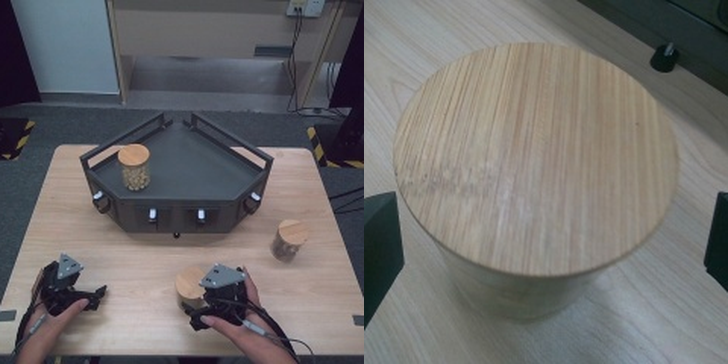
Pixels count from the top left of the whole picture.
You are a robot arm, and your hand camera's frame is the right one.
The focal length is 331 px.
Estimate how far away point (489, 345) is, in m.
0.120
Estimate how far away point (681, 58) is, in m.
0.201
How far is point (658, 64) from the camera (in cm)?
19.7
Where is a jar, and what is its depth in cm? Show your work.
Location: (534, 178)
Edges: (394, 141), (676, 177)
Apparent size = √((676 - 394)² + (177 - 141)²) = 284 px
Physical size ≈ 6.5 cm
Distance from the camera = focal length × physical size / apparent size = 331 × 6.5 / 284 = 7.6 cm
